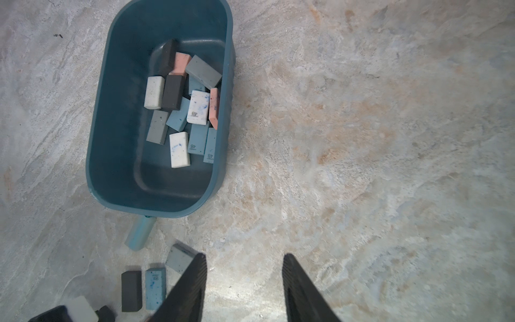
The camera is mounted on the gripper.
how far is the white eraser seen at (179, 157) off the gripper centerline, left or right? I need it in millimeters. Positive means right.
-91
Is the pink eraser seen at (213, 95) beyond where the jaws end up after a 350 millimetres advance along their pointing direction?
no
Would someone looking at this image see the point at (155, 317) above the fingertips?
no
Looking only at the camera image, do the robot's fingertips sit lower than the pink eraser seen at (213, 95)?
yes
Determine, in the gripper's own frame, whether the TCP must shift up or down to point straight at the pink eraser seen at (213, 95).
up
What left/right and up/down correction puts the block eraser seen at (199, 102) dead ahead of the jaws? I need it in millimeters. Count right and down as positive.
[-64, -45]
